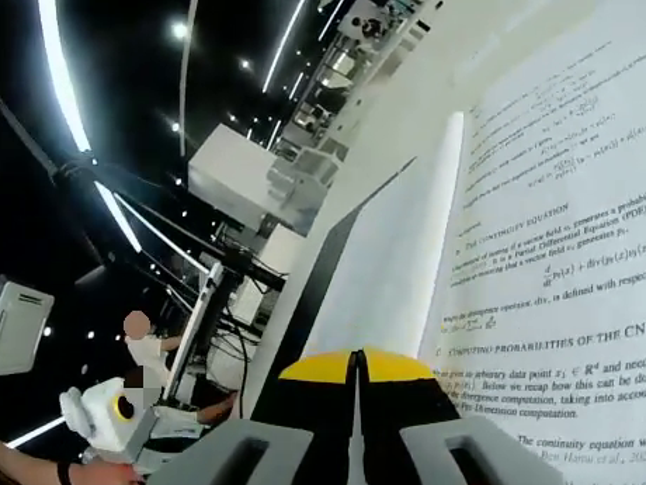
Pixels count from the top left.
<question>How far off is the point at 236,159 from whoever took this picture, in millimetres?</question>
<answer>4501 millimetres.</answer>
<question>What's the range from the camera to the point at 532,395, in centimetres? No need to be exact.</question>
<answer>6 centimetres.</answer>
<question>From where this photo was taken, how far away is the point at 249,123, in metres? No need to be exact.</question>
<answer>4.87 metres.</answer>
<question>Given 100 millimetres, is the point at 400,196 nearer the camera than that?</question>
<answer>Nope.</answer>
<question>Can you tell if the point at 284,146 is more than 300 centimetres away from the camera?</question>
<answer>Yep.</answer>
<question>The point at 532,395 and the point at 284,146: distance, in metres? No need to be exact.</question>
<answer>4.98 metres.</answer>
